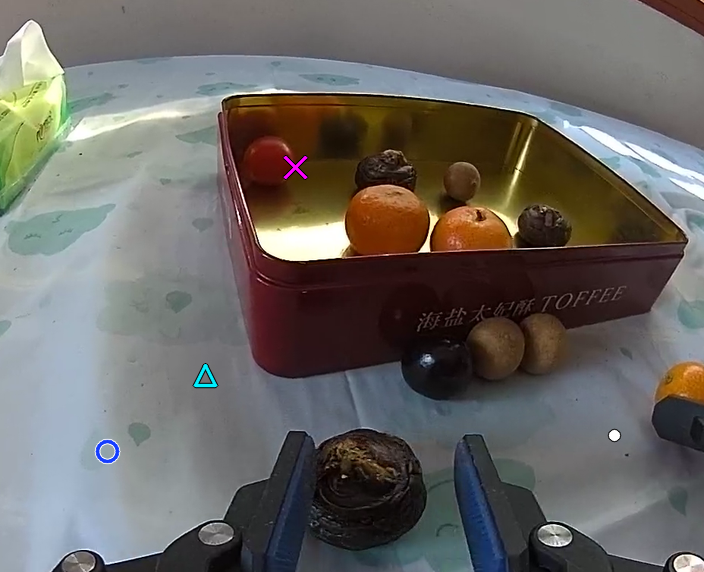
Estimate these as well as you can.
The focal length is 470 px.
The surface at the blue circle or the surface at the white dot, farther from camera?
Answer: surface at the white dot
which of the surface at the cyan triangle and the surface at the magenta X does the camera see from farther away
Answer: surface at the magenta X
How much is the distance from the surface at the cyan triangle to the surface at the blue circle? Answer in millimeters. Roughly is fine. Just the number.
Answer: 47
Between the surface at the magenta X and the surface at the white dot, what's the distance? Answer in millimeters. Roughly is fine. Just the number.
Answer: 244
